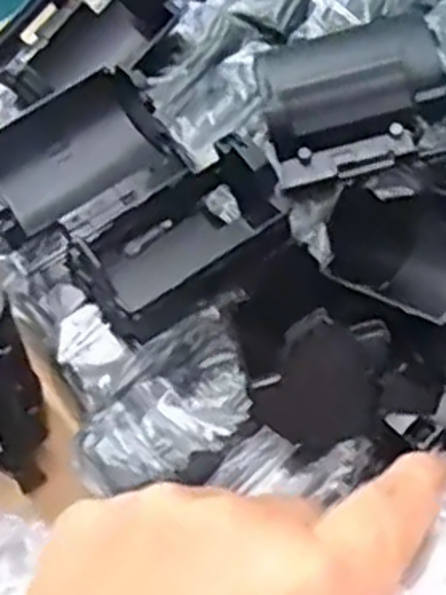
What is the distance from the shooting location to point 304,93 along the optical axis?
326 mm

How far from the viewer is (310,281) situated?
0.314m

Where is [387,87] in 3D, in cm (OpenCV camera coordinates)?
(5.6, -7.1, 32.1)

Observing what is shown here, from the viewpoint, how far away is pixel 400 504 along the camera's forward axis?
0.224 metres

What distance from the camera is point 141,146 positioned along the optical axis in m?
0.362

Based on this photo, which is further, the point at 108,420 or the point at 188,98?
the point at 188,98

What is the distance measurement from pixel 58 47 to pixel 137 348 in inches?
5.57

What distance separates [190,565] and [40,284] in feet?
0.535

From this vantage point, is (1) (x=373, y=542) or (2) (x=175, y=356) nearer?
(1) (x=373, y=542)

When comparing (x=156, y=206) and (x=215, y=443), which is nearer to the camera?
(x=215, y=443)

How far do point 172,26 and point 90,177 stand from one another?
75mm

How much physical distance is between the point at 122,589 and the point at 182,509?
2.1cm

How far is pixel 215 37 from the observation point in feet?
1.284

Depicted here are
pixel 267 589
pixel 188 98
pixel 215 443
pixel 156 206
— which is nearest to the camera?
pixel 267 589

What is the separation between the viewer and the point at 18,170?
13.82 inches

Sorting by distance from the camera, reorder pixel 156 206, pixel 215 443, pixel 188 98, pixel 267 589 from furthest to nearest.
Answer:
pixel 188 98 > pixel 156 206 > pixel 215 443 > pixel 267 589

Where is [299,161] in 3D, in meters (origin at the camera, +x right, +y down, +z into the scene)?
(0.027, -0.048, 0.338)

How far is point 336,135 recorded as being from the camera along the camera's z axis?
33.1 cm

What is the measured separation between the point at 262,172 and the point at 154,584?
0.494ft

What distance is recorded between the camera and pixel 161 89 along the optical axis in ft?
1.247

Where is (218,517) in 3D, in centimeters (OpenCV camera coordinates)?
(-0.1, 4.7, 21.0)

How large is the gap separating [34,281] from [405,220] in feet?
0.433

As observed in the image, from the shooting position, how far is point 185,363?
0.324 meters
